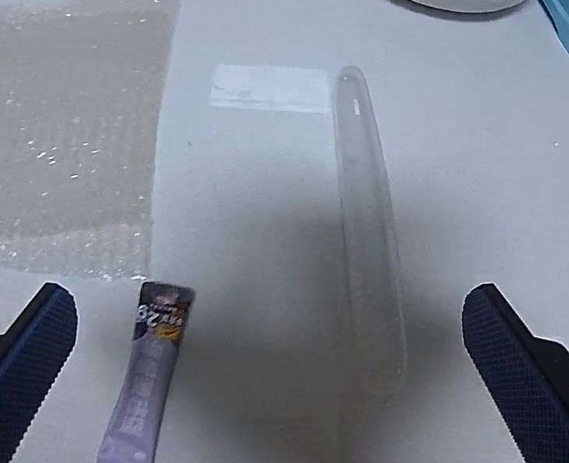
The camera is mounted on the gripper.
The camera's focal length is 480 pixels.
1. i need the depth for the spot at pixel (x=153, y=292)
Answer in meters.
0.243 meters
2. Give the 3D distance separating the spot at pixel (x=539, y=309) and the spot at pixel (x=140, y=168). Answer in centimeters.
25.0 centimeters
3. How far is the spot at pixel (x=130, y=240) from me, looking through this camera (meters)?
0.262 meters
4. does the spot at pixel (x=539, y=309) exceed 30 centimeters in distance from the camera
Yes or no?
No
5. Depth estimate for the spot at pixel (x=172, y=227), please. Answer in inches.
10.5 inches
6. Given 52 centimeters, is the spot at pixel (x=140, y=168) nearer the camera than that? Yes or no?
Yes
